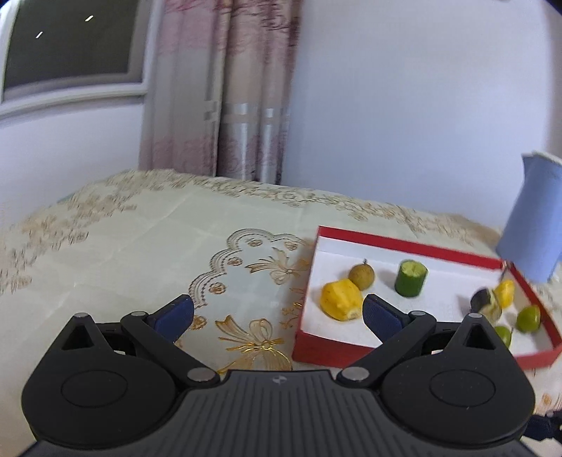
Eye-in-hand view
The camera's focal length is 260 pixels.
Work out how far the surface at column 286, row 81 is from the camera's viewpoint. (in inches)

approx. 42.9 inches

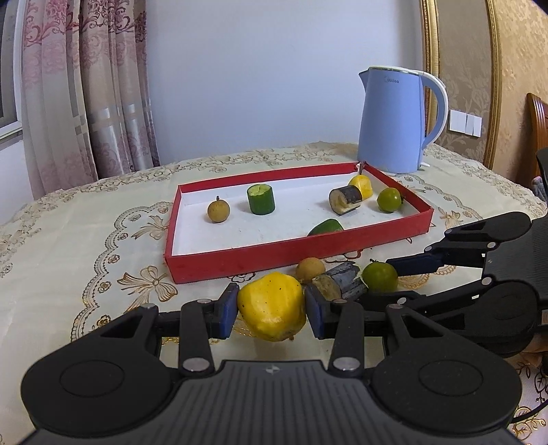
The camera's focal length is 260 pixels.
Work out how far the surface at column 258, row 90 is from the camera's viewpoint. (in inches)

approx. 42.0 inches

